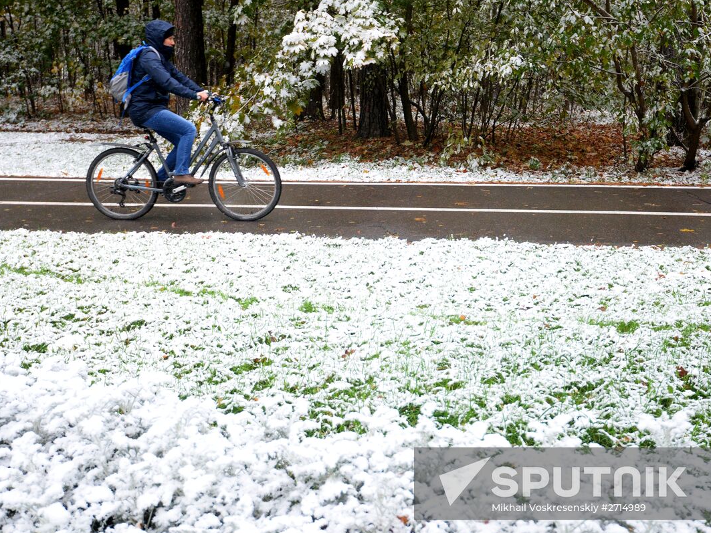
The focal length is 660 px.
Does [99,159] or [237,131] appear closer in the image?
[99,159]

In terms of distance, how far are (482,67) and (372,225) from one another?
18.1 feet

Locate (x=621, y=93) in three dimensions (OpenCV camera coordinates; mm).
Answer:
(5512, -3579, 13573)

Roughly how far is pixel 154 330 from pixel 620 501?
316 centimetres

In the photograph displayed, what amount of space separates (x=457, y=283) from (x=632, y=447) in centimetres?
264

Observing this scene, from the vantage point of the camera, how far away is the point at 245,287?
5.52 m

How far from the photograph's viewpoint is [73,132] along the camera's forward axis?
20417mm

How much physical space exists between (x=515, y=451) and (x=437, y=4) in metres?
12.1

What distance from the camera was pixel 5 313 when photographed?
16.0 feet

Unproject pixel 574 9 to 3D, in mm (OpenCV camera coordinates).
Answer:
(4012, -4718, 12040)

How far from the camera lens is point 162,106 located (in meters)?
8.01

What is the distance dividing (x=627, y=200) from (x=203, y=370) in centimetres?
813

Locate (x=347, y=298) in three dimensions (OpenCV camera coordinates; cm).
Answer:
(-6, 26, 528)

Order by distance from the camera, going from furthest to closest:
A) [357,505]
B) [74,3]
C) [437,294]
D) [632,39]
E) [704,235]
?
[74,3] → [632,39] → [704,235] → [437,294] → [357,505]

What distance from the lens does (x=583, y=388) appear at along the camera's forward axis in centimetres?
369

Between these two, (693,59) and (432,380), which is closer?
(432,380)

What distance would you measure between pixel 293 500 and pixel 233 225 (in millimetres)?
5764

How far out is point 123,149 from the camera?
8375 millimetres

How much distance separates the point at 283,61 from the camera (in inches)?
508

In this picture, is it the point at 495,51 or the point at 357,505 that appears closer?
the point at 357,505

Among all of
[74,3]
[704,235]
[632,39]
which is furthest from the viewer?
[74,3]

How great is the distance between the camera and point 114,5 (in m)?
21.4

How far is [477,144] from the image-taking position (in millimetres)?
14057
